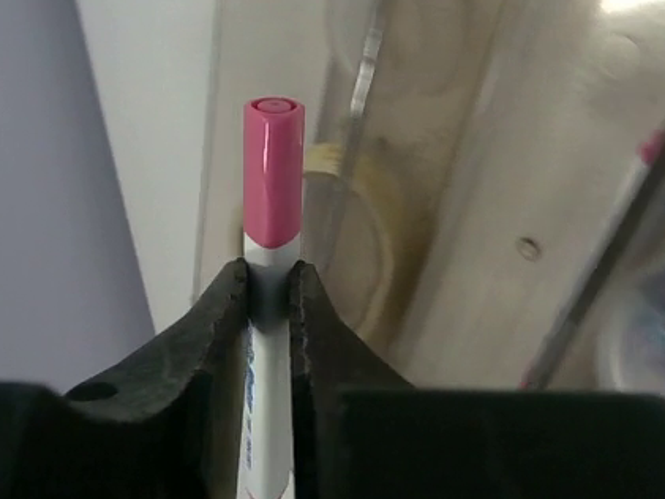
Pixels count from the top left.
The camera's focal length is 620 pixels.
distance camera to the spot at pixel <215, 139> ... 0.357 metres
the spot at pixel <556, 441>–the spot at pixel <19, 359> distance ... 0.568 metres
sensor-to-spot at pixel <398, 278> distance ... 0.271 metres
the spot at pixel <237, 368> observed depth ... 0.120 metres
